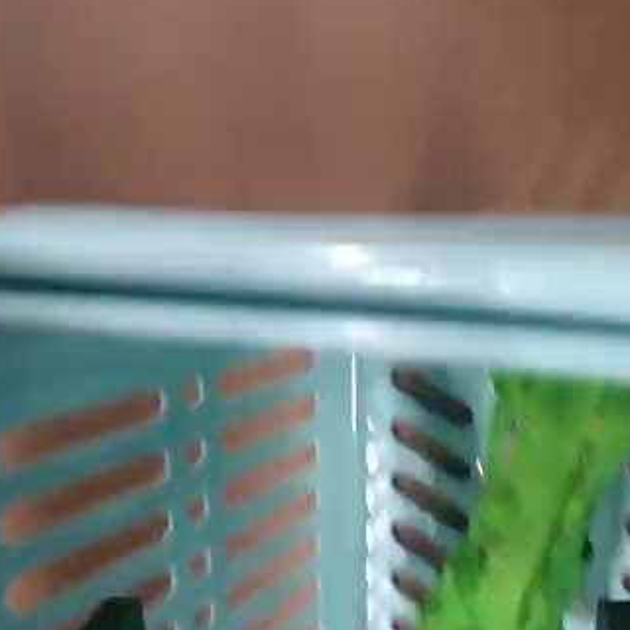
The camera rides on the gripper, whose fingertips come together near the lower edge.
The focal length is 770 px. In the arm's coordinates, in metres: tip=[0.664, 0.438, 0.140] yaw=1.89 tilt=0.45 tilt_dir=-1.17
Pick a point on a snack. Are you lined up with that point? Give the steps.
Snack: pixel (534, 503)
Going straight down, the gripper lands at: (531, 463)
Gap right in the picture: about 0.002 m
Gap up in the picture: about -0.014 m
Picture right, in the arm's axes = (cos(yaw), sin(yaw)) = (cos(1.89), sin(1.89)) = (-0.314, 0.949)
Picture up, in the arm's axes = (-sin(yaw), cos(yaw)) = (-0.949, -0.314)
Move = gap right * picture right + gap up * picture up = 0.002 * (-0.314, 0.949) + (-0.014) * (-0.949, -0.314) = (0.013, 0.006) m
Target = tip + move = (0.664, 0.438) + (0.013, 0.006) = (0.677, 0.444) m
Distance to move = sqrt(0.013^2 + 0.006^2) = 0.014 m
Lined up (within 0.02 m)? 0.014 < 0.02, so yes
